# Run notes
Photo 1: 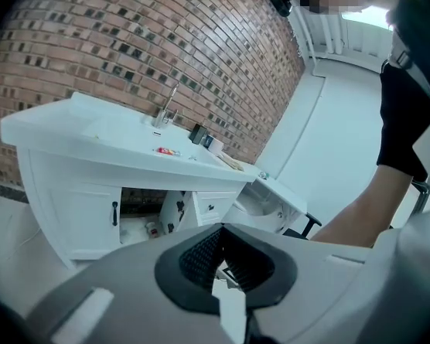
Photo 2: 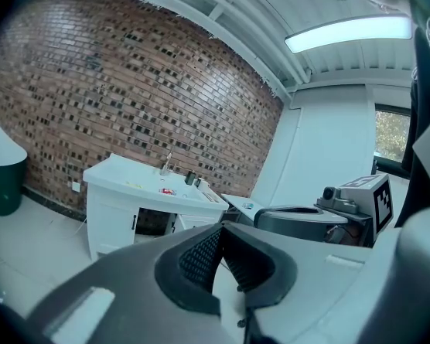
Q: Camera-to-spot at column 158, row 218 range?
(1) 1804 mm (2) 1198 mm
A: 2
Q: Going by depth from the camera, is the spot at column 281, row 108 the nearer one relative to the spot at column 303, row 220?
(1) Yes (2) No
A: 2
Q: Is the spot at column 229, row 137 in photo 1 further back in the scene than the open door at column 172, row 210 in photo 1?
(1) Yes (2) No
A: 1
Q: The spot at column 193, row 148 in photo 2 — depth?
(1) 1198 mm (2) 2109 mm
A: 1
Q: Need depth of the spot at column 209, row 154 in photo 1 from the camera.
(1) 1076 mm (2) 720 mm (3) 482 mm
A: 2
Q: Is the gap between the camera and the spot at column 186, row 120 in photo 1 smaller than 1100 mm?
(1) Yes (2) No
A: 1
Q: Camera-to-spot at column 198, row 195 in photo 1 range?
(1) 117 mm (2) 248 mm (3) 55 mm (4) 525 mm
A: 4
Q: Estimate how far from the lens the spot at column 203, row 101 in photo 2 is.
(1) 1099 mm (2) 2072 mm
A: 1
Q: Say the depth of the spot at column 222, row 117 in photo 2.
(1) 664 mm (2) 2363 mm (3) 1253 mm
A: 3
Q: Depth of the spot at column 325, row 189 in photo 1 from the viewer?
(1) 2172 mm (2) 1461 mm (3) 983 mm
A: 3
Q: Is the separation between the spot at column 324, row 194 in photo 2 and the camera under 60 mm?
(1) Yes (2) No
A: 2
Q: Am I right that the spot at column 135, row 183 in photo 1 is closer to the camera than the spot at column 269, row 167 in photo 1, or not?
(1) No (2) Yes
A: 2
